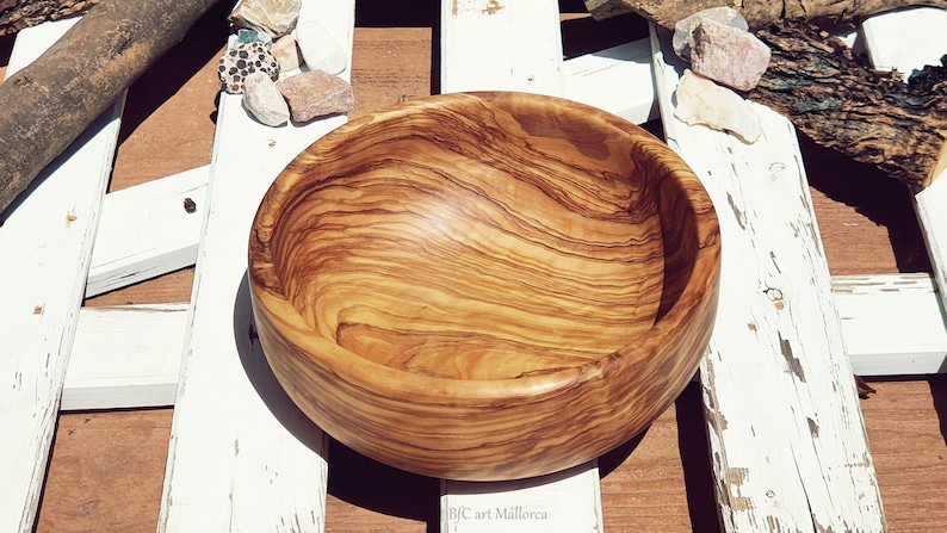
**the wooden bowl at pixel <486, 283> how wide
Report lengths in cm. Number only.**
29.3

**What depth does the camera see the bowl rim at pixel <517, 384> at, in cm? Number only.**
81.1

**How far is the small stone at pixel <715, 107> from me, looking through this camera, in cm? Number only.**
108.2

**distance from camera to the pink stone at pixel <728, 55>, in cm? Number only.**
108.7

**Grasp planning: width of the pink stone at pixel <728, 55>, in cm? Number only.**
5.6

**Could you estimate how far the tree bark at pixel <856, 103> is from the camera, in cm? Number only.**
108.6

